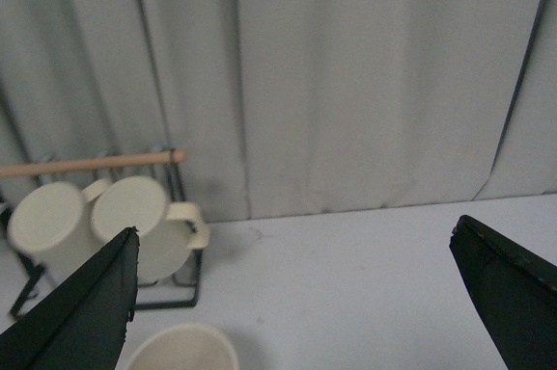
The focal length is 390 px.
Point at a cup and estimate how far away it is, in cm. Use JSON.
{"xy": [135, 201], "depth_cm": 37.2}
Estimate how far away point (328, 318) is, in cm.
42.0
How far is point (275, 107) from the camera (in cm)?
44.9
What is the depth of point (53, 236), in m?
0.35
